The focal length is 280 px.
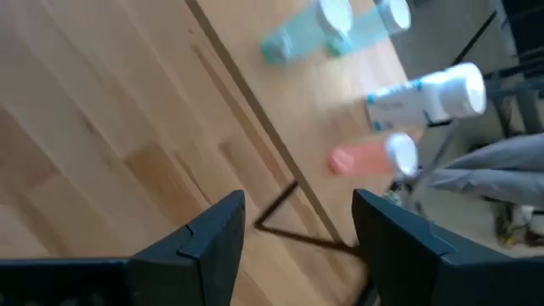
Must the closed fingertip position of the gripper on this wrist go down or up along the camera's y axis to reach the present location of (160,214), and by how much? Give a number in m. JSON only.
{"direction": "down", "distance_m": 0.045}

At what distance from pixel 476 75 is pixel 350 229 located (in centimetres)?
15.7

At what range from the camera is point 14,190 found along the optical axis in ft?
0.718

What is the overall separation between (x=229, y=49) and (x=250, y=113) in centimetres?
18.2

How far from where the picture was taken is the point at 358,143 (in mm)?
254

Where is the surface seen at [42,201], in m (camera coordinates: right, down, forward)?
(-0.198, 0.040, 0.229)

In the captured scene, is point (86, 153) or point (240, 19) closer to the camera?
point (240, 19)

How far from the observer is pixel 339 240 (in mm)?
228

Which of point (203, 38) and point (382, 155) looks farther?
point (203, 38)

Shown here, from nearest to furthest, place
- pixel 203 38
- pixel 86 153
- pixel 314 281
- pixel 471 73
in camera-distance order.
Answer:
pixel 471 73, pixel 86 153, pixel 203 38, pixel 314 281

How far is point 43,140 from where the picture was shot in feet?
0.763

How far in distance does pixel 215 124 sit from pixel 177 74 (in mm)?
70

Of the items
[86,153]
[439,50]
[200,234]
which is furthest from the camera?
[439,50]

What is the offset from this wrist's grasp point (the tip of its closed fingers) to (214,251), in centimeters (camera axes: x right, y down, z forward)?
(-2.6, 0.5, -4.2)

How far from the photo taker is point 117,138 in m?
0.267

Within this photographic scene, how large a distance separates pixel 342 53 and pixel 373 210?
0.187 m

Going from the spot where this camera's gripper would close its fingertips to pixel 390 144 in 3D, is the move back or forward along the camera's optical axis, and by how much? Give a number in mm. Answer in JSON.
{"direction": "forward", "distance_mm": 68}

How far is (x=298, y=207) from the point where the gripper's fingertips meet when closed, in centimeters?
29.8

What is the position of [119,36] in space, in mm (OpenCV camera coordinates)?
(-160, -118, 275)

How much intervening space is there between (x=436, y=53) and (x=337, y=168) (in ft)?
9.579

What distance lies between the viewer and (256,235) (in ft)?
1.155

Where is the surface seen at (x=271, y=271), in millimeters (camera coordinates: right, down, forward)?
(-8, 156, 362)

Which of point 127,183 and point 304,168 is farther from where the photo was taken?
point 127,183

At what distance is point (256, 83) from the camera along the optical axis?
0.190 meters

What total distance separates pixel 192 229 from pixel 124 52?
0.275m

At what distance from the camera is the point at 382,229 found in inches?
3.22

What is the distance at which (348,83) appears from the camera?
0.829 feet
